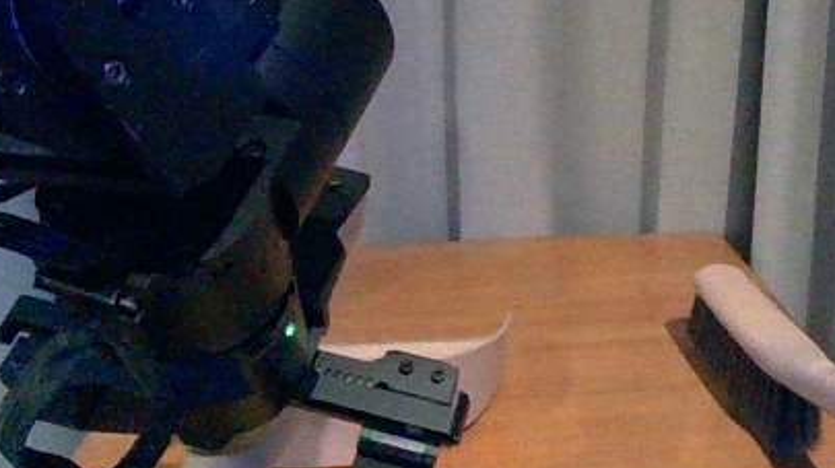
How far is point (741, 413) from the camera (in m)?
0.489
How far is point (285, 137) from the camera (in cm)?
22.2
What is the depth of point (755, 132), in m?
0.728
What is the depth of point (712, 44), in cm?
75.1
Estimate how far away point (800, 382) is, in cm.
44.4
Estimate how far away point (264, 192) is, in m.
0.209
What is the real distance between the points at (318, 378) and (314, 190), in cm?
8.8
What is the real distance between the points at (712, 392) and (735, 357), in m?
0.034
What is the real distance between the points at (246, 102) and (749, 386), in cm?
37.6
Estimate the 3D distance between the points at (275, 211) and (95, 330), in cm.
5.1
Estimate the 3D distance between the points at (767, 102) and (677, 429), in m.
0.342
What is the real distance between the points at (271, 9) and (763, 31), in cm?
56.6
